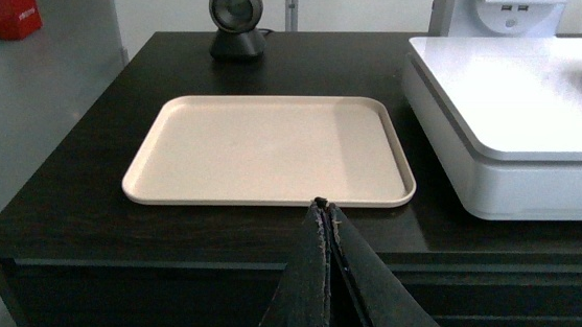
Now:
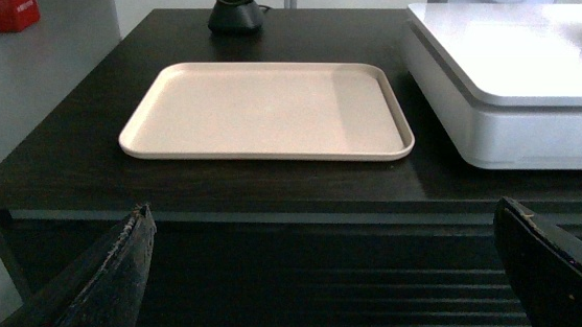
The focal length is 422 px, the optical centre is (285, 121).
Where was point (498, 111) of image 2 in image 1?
[499, 165]
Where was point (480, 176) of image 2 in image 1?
[481, 224]
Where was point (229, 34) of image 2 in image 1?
[231, 62]
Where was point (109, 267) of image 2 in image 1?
on the gripper
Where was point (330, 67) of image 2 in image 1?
[332, 100]
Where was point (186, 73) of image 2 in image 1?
[188, 108]
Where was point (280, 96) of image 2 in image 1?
[282, 133]
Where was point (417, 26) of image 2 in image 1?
[418, 63]
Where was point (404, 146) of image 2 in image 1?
[406, 192]
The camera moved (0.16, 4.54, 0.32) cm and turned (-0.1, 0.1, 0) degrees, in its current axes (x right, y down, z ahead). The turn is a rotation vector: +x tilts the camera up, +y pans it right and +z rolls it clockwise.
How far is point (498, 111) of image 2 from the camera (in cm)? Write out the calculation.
Same point in image 1: (499, 165)
Lens distortion: small
Corrected for the turn = (499, 165) rotated by (0.1, -0.1, 0) degrees = (498, 164)
Shift in y = 164 − 111 = 53 px
Pixels from centre = 164 − 121 = 43 px
Depth = (focal length × move down − pixels from centre × move ahead) / shift = (422 × 4.54 − 43 × 0.32) / 53 = (1915.88 − 13.76) / 53 = 1902.12 / 53 = 35.9 cm
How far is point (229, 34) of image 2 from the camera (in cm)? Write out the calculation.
Same point in image 1: (231, 62)
Lens distortion: small
Corrected for the turn = (231, 62) rotated by (0.1, -0.1, 0) degrees = (230, 61)
Shift in y = 61 − 34 = 27 px
Pixels from centre = 61 − 121 = -60 px
Depth = (focal length × move down − pixels from centre × move ahead) / shift = (422 × 4.54 − (-60) × 0.32) / 27 = (1915.88 − (-19.2)) / 27 = 1935.08 / 27 = 71.7 cm
